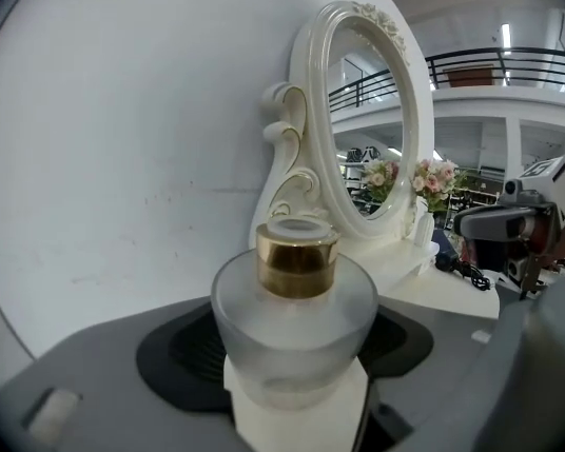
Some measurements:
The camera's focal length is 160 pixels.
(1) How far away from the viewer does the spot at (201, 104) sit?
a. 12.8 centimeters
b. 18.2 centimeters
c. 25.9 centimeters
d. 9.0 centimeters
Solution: b
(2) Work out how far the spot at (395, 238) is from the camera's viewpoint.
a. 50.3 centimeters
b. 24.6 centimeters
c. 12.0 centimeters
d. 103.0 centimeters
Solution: a
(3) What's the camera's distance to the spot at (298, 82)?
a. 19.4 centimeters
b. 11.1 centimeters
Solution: a
